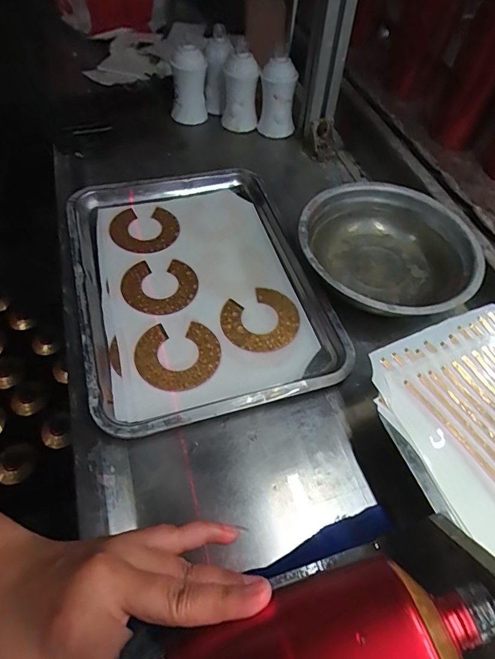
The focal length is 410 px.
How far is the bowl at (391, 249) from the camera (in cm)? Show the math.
Edges: (301, 249), (481, 249)
Real size ≈ 21.1 cm
Size in the image = 481 - 301 = 180 px
Depth = focal length * real size / size in the image = 410 * 21.1 / 180 = 48.1 cm
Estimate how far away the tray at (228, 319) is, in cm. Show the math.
Edges: (84, 378), (353, 345)
Real size ≈ 31.0 cm
Size in the image = sqrt((353 - 84)^2 + (378 - 345)^2) = 271 px
Depth = focal length * real size / size in the image = 410 * 31.0 / 271 = 46.9 cm
